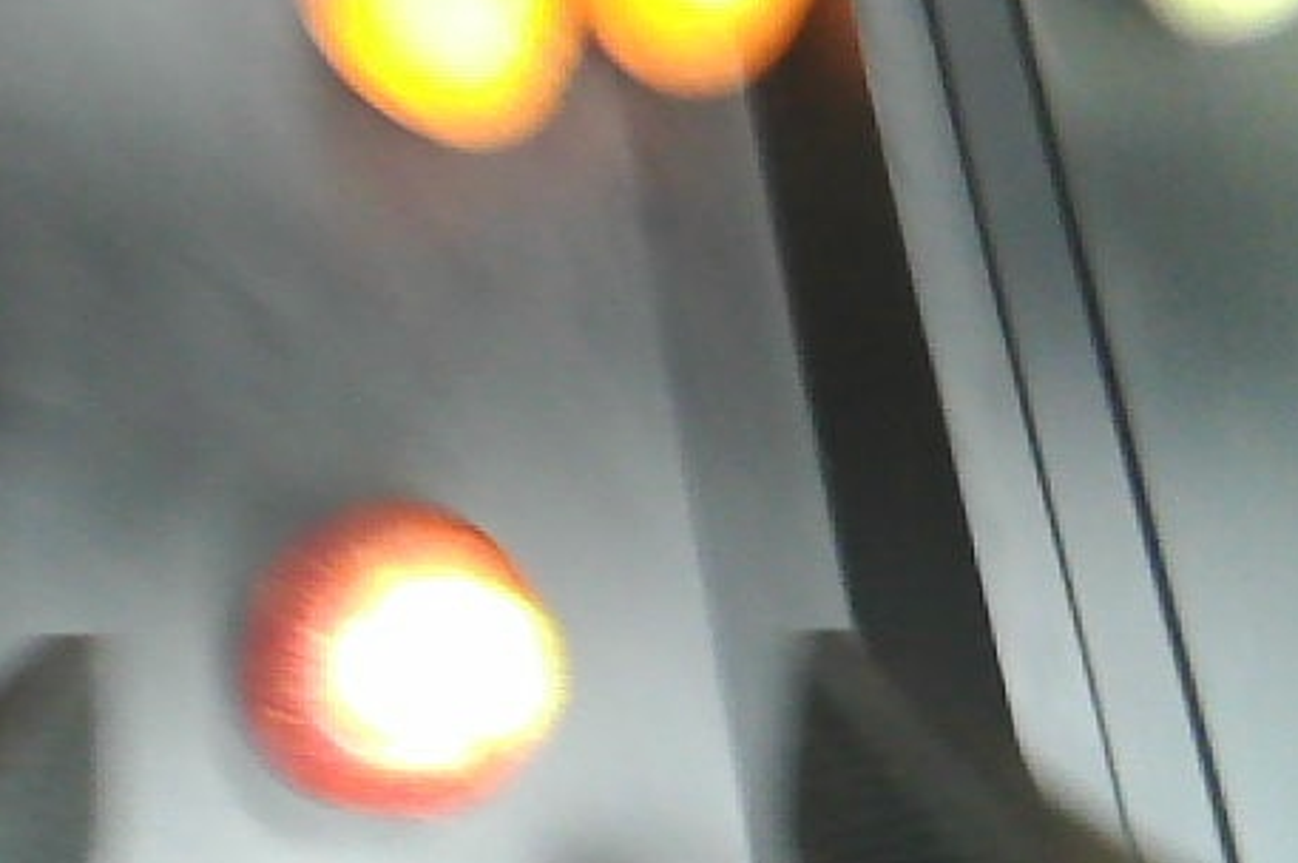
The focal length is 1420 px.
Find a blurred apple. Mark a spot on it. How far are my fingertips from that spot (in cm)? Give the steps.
Where the fingertips would meet: at (459, 749), depth: about 12.0 cm
Blurred apple: at (401, 657), depth: about 32.8 cm
Ahead = object depth - fingertip depth = 32.8 - 12.0 = 20.8 cm
Right of the fingertips: about -1.3 cm
Down from the fingertips: about 3.0 cm
Distance = sqrt(ahead^2 + right^2 + down^2) = sqrt(20.8^2 + (-1.3)^2 + 3.0^2) = 21.1 cm
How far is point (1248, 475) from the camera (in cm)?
42.9
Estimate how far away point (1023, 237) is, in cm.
41.0
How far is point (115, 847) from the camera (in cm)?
11.2
